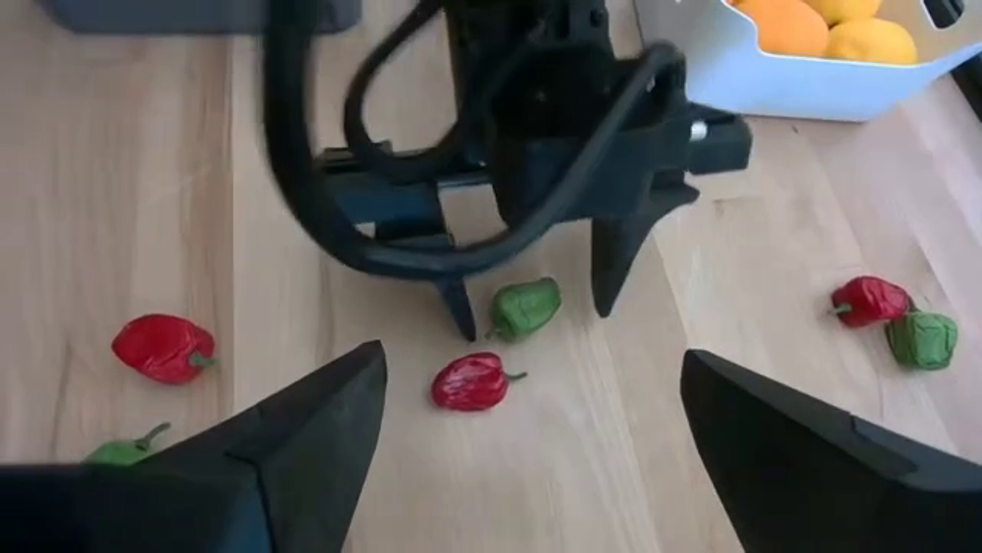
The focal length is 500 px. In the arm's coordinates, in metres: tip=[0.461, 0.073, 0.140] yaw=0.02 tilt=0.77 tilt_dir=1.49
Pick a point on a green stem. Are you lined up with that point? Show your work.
Green stem: at (161, 427)
Going straight down, the gripper lands at: (486, 436)
Offset right in the picture ~ -0.144 m
Offset up in the picture ~ 0.000 m
Picture right, in the arm's axes = (cos(yaw), sin(yaw)) = (cos(0.02), sin(0.02)) = (1.000, 0.020)
Picture up, in the arm's axes = (-sin(yaw), cos(yaw)) = (-0.020, 1.000)
Move = offset right * picture right + offset up * picture up = -0.144 * (1.000, 0.020) + 0.000 * (-0.020, 1.000) = (-0.144, -0.003) m
Goal = tip + move = (0.461, 0.073) + (-0.144, -0.003) = (0.317, 0.070) m
Distance to move = sqrt((-0.144)**2 + (-0.003)**2) = 0.144 m
Lined up (within 0.02 m)? 0.144 >= 0.02, so no
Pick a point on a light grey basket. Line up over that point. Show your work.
Light grey basket: at (114, 22)
Going straight down, the gripper lands at: (486, 436)
Offset right in the picture ~ -0.215 m
Offset up in the picture ~ 0.218 m
Picture right, in the arm's axes = (cos(yaw), sin(yaw)) = (cos(0.02), sin(0.02)) = (1.000, 0.020)
Picture up, in the arm's axes = (-sin(yaw), cos(yaw)) = (-0.020, 1.000)
Move = offset right * picture right + offset up * picture up = -0.215 * (1.000, 0.020) + 0.218 * (-0.020, 1.000) = (-0.219, 0.214) m
Goal = tip + move = (0.461, 0.073) + (-0.219, 0.214) = (0.242, 0.287) m
Distance to move = sqrt((-0.219)**2 + 0.214**2) = 0.306 m
Lined up before moving (within 0.02 m)? 0.306 >= 0.02, so no
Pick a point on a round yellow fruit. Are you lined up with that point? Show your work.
Round yellow fruit: at (875, 40)
Going straight down, the gripper lands at: (486, 436)
Offset right in the picture ~ 0.246 m
Offset up in the picture ~ 0.241 m
Picture right, in the arm's axes = (cos(yaw), sin(yaw)) = (cos(0.02), sin(0.02)) = (1.000, 0.020)
Picture up, in the arm's axes = (-sin(yaw), cos(yaw)) = (-0.020, 1.000)
Move = offset right * picture right + offset up * picture up = 0.246 * (1.000, 0.020) + 0.241 * (-0.020, 1.000) = (0.241, 0.246) m
Goal = tip + move = (0.461, 0.073) + (0.241, 0.246) = (0.702, 0.319) m
Distance to move = sqrt(0.241**2 + 0.246**2) = 0.344 m
Lined up (within 0.02 m)? 0.344 >= 0.02, so no
